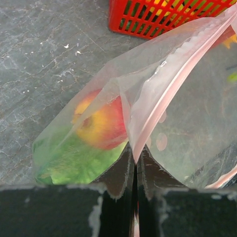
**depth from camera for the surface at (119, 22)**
around 429 mm

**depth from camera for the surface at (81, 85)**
around 419 mm

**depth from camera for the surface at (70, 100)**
around 398 mm

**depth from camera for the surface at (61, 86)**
around 407 mm

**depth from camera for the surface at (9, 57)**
around 396 mm

